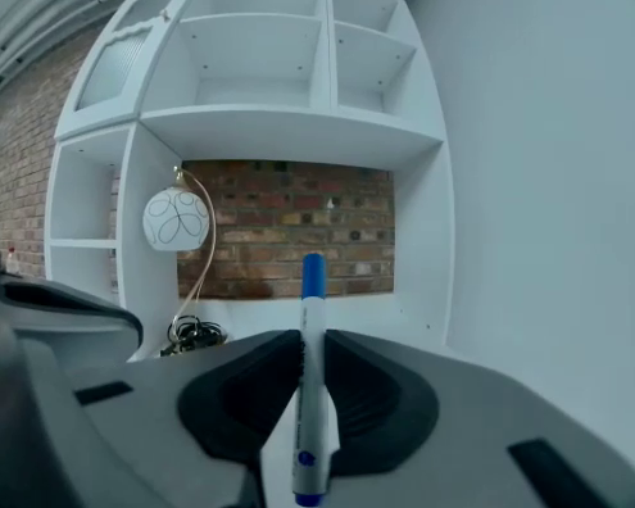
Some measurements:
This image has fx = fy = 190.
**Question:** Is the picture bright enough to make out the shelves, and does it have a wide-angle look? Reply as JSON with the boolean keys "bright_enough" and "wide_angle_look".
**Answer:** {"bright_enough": true, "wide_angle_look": true}

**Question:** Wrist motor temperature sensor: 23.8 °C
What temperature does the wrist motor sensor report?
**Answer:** The wrist motor sensor reports 23.8 °C.

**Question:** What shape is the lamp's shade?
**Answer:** The lamp's shade is rounded, like a globe.

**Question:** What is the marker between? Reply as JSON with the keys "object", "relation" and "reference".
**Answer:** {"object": "marker", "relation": "between", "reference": "gripper fingers"}

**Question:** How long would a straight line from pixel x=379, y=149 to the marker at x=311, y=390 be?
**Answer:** 20.9 in or so.

